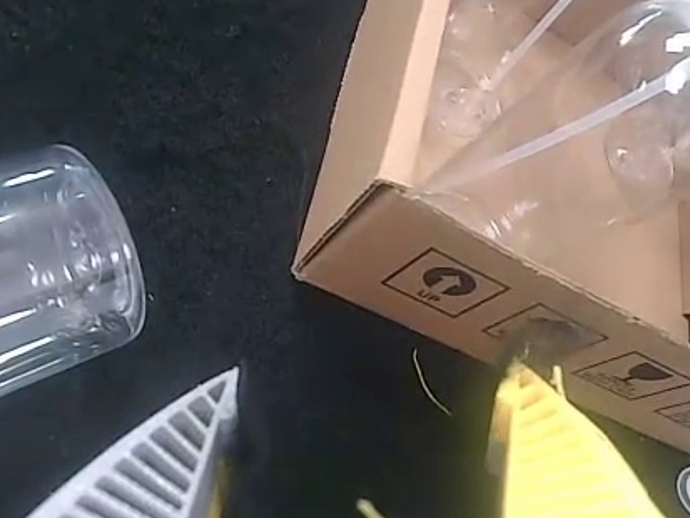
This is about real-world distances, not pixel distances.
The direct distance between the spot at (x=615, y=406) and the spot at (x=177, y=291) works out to 131 millimetres.
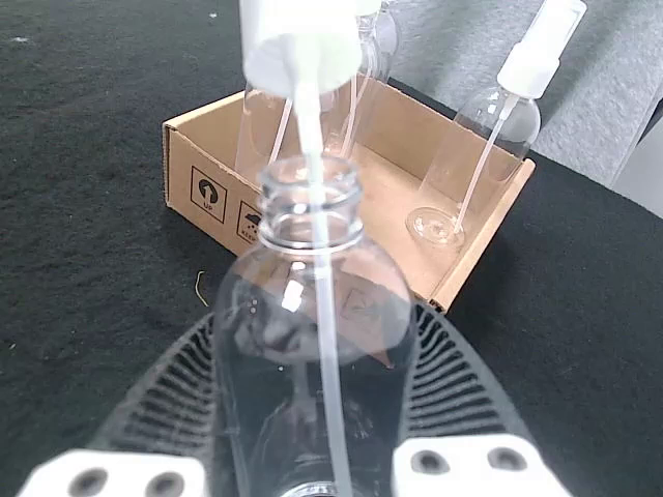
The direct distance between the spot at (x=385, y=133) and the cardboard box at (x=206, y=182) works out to 141 millimetres.
